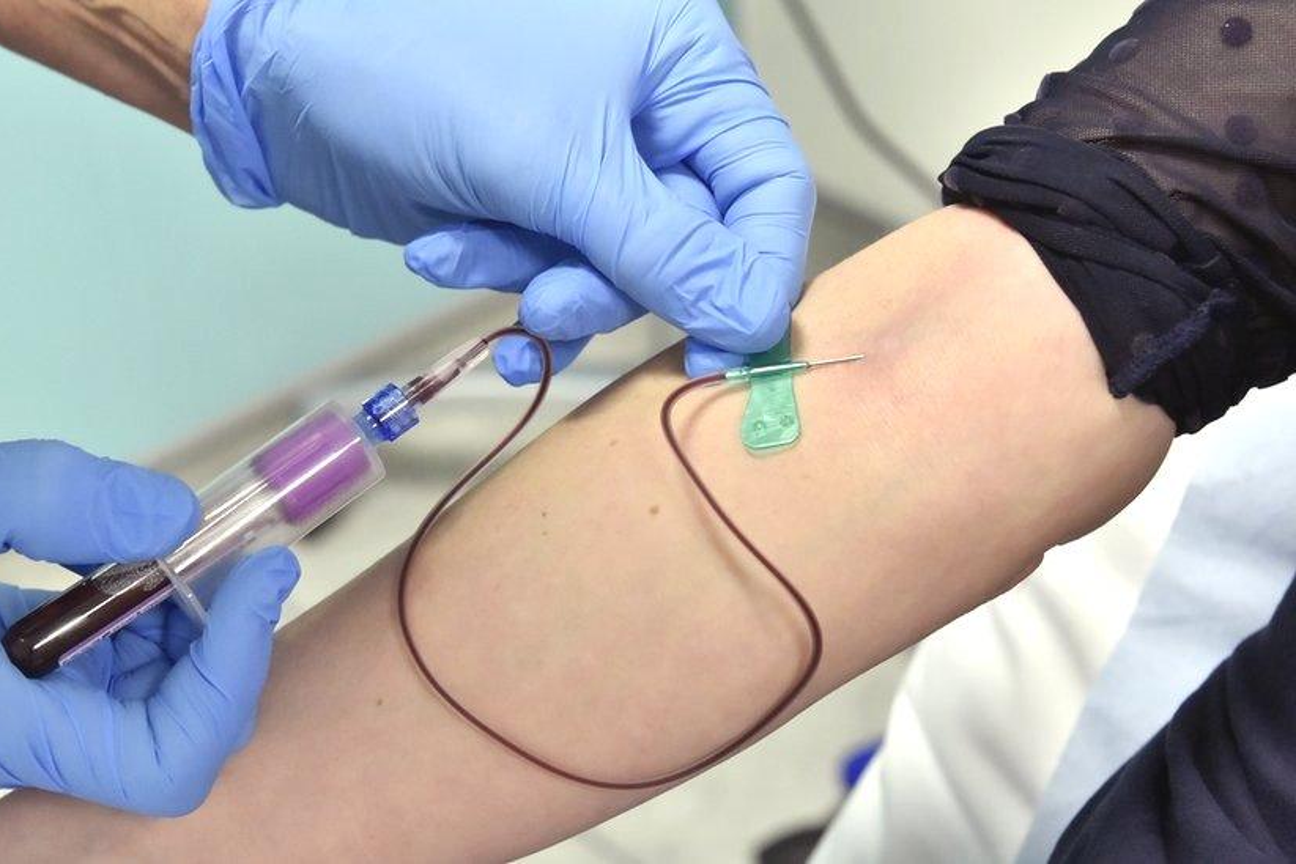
Query: I need the width of the blood collection tube. Give it in meters. Return JSON.
Result: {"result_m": 0.014}
Query: Need the blood collection tube's length. Give it in meters. Return JSON.
Result: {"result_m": 0.089}
Query: Calculate the distance from the blood collection tube near (224, 529) to the brown flexible tubing near (714, 507). Give it in meters. Return JSON.
Result: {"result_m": 0.093}
